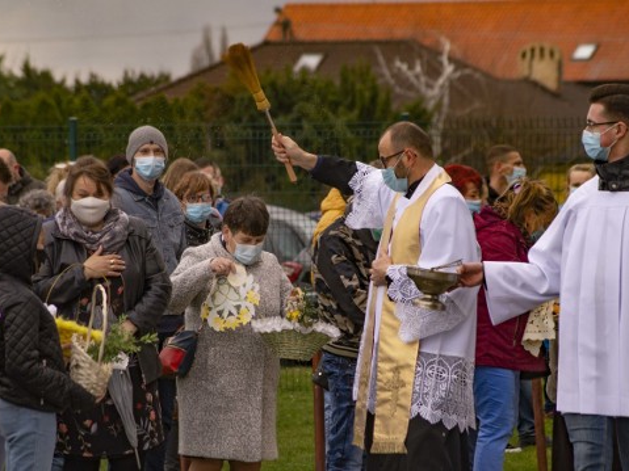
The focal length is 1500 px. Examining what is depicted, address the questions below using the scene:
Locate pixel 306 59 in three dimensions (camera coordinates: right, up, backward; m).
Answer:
(-0.35, 7.71, -65.87)

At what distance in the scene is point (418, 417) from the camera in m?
7.70

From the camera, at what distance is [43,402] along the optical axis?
7233 mm

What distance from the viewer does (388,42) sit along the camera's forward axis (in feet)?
216

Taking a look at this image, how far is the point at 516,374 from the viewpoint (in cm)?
956

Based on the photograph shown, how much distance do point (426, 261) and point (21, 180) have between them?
246 inches

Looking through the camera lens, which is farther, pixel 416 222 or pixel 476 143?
pixel 476 143

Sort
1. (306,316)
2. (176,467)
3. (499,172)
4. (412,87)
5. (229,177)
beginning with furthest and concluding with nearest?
1. (412,87)
2. (229,177)
3. (499,172)
4. (176,467)
5. (306,316)

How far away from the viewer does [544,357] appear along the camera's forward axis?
982cm

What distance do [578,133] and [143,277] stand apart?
9868mm

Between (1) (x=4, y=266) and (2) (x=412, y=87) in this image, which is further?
(2) (x=412, y=87)

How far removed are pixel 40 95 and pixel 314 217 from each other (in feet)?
34.3

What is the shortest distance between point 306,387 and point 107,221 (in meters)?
7.38

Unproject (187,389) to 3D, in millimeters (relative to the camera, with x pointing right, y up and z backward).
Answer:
(-729, -879, -8596)

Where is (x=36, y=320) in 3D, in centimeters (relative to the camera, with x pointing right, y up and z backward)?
(-132, -40, -711)

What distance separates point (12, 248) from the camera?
23.5ft

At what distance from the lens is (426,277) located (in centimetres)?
715

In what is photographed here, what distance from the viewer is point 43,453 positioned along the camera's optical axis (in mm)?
7303

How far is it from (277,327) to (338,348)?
0.70 meters

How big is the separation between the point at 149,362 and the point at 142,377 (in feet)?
0.28

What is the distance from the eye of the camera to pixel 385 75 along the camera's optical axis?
58428 mm

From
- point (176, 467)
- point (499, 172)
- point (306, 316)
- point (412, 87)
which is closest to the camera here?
point (306, 316)

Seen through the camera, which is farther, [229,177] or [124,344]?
[229,177]
